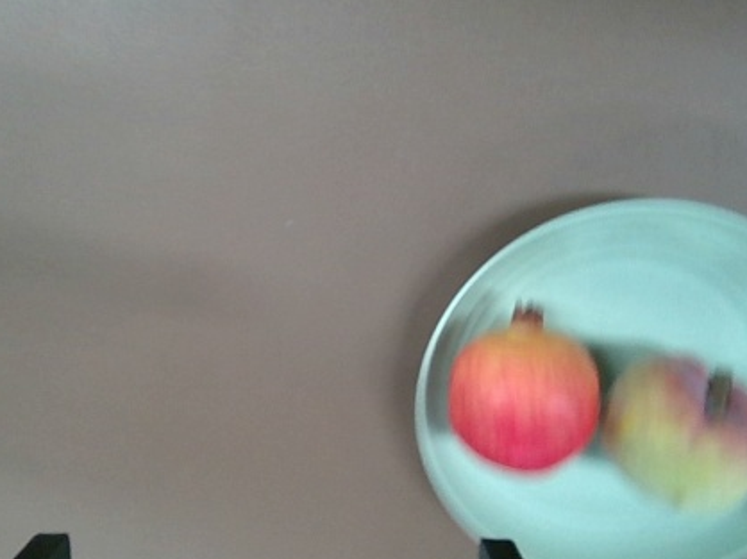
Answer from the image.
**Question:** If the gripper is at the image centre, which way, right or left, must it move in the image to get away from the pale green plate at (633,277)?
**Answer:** left

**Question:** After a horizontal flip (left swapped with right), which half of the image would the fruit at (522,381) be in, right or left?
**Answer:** left

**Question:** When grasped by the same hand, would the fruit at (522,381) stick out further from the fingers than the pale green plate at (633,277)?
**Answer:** no

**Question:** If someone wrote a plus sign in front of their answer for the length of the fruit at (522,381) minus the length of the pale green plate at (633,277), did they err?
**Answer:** yes

